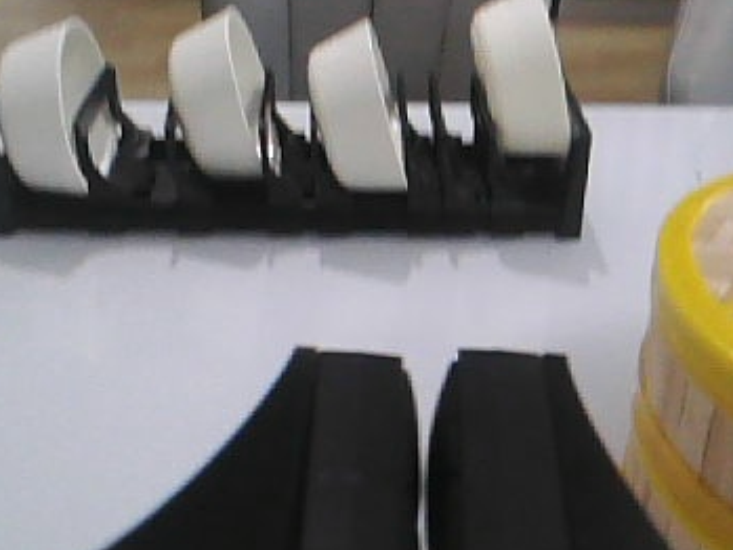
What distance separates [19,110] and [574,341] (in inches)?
14.87

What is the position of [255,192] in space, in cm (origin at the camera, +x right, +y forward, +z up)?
(-7.7, 71.3, 5.7)

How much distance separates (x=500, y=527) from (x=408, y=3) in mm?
1528

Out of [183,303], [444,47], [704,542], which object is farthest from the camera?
[444,47]

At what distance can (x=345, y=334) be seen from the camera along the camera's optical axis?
2.032ft

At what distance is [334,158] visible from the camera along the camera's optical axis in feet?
2.25

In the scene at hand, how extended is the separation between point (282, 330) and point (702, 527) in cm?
28.8

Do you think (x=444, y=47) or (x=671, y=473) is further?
(x=444, y=47)

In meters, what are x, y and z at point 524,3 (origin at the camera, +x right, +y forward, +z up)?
(0.106, 0.681, 0.184)

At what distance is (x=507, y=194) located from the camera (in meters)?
0.72

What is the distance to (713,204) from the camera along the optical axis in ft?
1.49

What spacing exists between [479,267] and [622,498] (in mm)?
598

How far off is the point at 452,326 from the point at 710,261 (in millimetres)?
234

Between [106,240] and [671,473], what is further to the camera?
[106,240]

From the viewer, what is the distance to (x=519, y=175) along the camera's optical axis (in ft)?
2.40

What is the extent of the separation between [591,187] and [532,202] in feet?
0.30

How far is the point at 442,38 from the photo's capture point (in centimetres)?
153.6

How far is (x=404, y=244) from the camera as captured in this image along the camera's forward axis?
70.9 cm

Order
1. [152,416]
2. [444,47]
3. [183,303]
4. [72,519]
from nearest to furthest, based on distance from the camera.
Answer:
[72,519]
[152,416]
[183,303]
[444,47]

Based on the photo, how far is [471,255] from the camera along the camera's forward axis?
69.8 cm

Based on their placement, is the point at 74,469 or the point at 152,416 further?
the point at 152,416

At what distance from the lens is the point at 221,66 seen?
0.68 metres

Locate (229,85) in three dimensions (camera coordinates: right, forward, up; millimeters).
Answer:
(-90, 675, 125)
